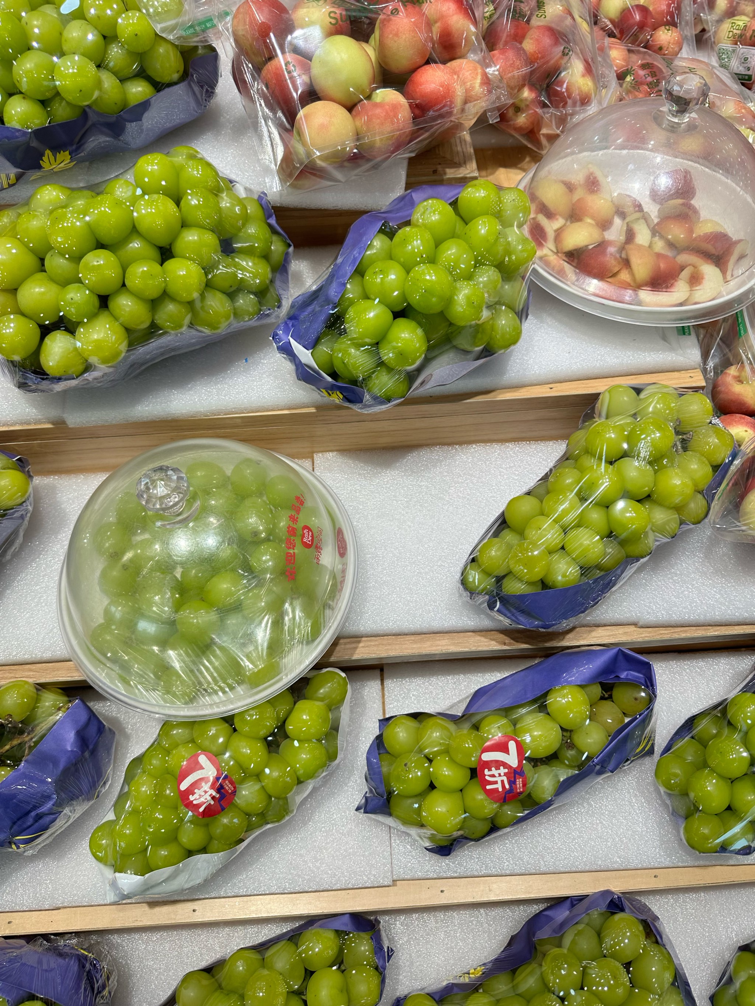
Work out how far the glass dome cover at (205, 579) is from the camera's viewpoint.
61.8 cm
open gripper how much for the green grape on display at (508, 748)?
10.1 cm
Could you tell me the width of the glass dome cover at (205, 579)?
21.2 cm
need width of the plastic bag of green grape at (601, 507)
10.0 cm
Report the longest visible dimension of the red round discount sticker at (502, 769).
4.9 cm
